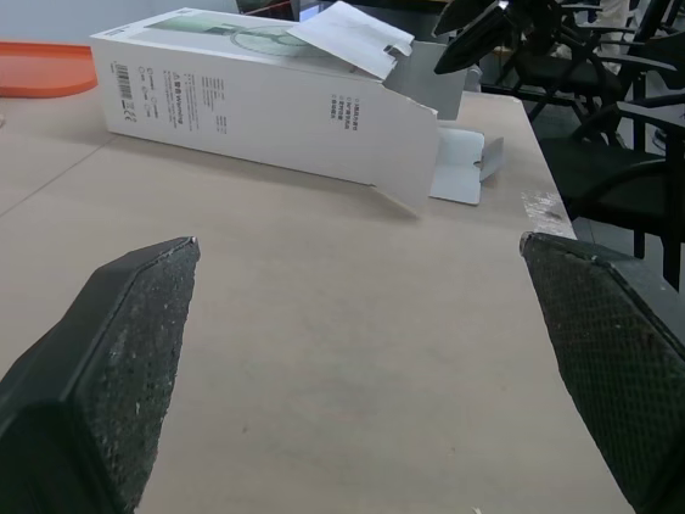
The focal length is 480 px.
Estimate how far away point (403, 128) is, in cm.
33.4
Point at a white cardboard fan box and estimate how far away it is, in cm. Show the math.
Pixel: (263, 90)
Opposite edges: (269, 163), (306, 22)
Size in pixels = sqrt((306 - 269)^2 + (163 - 22)^2) = 146 px
Actual size ≈ 11.1 cm
Depth = focal length * actual size / size in pixels = 480 * 11.1 / 146 = 36.5 cm
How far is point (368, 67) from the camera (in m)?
0.333
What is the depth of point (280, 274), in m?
0.285
